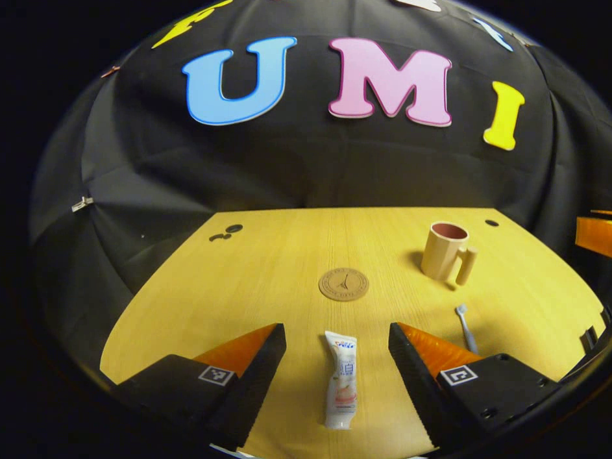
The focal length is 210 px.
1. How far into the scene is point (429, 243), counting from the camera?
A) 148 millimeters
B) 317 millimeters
B
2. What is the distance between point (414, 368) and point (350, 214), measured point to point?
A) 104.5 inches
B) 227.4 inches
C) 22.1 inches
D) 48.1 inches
C
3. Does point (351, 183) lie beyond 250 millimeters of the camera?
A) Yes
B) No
A
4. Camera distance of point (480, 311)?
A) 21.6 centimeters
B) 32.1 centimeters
A
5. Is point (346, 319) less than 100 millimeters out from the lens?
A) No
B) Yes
A
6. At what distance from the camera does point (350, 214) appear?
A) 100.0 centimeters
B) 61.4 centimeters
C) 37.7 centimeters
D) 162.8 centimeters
B
